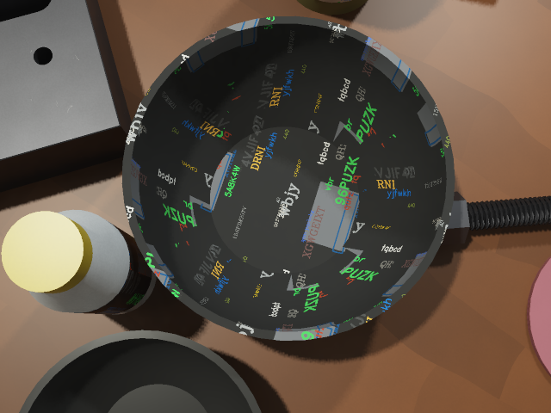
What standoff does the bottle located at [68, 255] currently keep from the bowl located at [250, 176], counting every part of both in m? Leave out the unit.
0.004
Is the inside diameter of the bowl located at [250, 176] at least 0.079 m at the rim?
yes
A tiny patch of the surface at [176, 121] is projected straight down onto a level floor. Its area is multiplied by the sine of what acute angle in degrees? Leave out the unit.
23
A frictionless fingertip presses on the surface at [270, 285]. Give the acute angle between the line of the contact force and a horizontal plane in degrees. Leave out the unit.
41
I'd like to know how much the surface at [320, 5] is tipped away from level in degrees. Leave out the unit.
90
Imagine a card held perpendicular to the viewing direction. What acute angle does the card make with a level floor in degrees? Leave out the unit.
10
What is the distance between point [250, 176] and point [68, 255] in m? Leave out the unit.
0.144
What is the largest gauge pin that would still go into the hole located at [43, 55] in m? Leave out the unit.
0.010
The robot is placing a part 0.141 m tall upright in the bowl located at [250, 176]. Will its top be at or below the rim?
no
